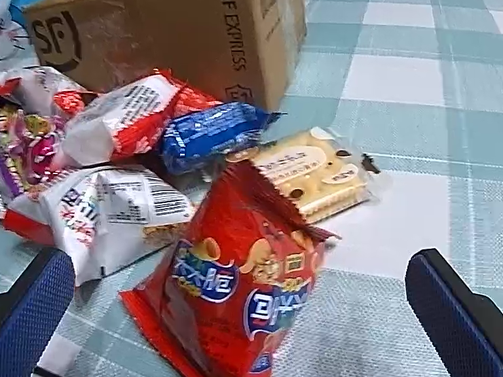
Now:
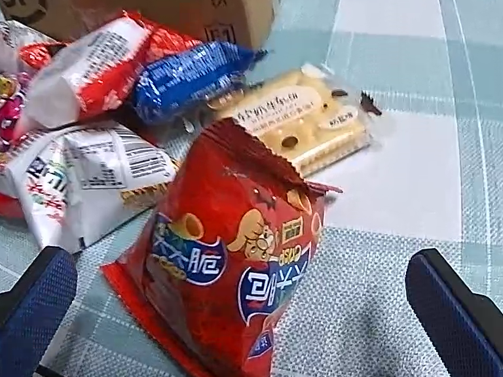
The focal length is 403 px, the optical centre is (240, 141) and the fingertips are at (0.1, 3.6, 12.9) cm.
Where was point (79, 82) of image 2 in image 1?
[116, 126]
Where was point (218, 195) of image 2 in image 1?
[234, 223]
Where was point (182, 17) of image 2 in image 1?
[206, 79]
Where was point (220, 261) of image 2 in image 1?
[232, 281]
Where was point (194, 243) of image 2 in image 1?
[211, 264]
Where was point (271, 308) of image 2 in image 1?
[273, 328]
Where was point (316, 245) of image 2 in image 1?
[315, 282]
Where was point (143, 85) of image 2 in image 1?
[169, 136]
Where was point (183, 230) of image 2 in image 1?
[203, 251]
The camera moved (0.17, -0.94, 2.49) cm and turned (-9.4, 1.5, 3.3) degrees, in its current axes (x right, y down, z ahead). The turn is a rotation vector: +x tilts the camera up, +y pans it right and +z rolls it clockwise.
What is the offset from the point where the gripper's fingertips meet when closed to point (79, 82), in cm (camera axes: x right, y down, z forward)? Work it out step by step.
Same point in image 1: (116, 126)
Lens distortion: too large to triangulate
Depth ≈ 15.9 cm
Right of the camera ≈ -6.8 cm
Down from the camera ≈ -2.5 cm
Offset = (right, down, depth) - fingertips = (-6.8, -2.5, 15.9) - (0.1, 3.6, 12.9) = (-6.9, -6.1, 3.0) cm
Between the fingers? no
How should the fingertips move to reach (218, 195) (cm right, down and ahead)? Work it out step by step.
Same point in image 1: (234, 223)
Lens distortion: small
Corrected for the turn = (234, 223) rotated by (9.4, -1.5, -3.3) degrees = (226, 156)
Shift in y = 156 - 195 = -39 px
Pixels from centre = 156 - 141 = 15 px
Depth = (focal length * move down - pixels from centre * move ahead) / shift = (403 * (-0.94) - 15 * 2.49) / (-39) = (-378.82 - 37.35) / (-39) = -416.17 / (-39) = 10.7 cm
Right of the camera = (x - centre x) * depth / focal length = (218 - 240) * 10.7 / 403 = -0.6 cm
Down from the camera = (y - centre y) * depth / focal length = (195 - 141) * 10.7 / 403 = 1.4 cm
Offset = (right, down, depth) - fingertips = (-0.6, 1.4, 10.7) - (0.1, 3.6, 12.9) = (-0.7, -2.2, -2.2) cm
Between the fingers? no
